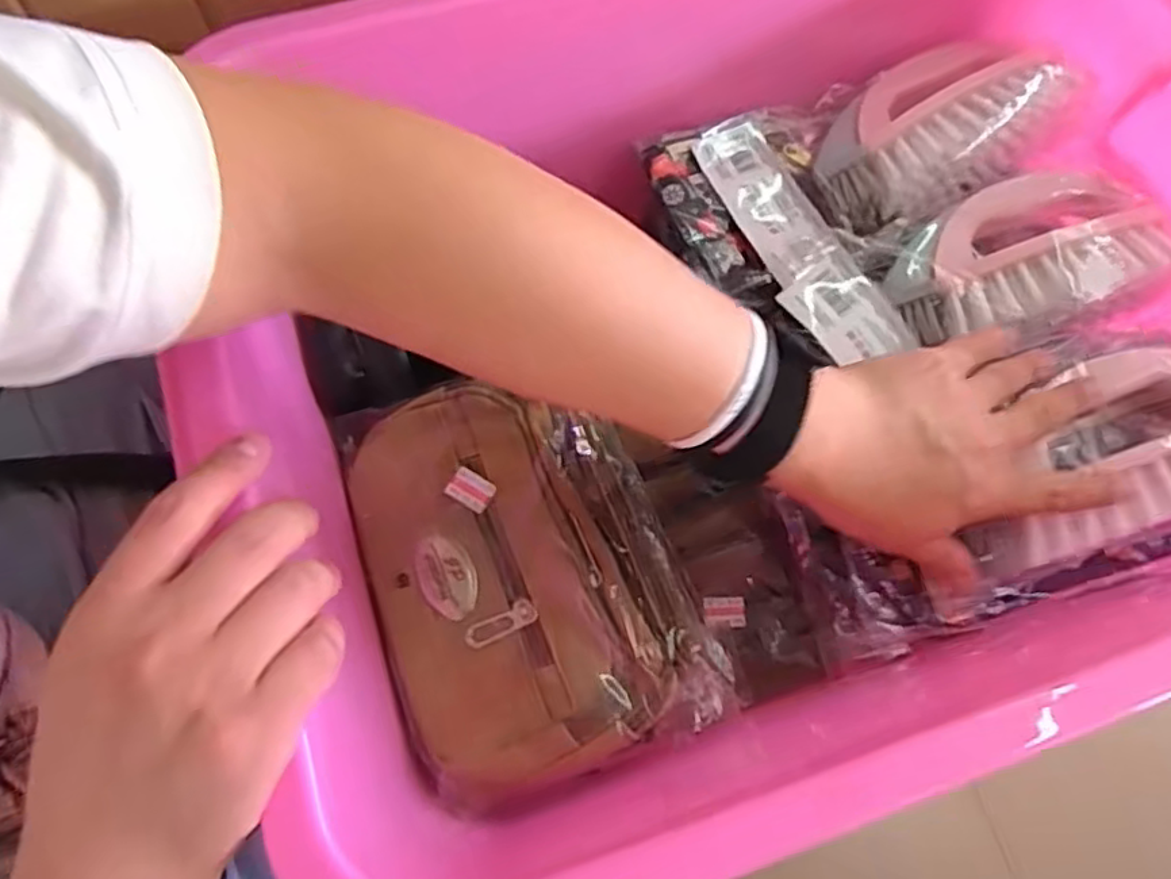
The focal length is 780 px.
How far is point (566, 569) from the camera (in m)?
0.391
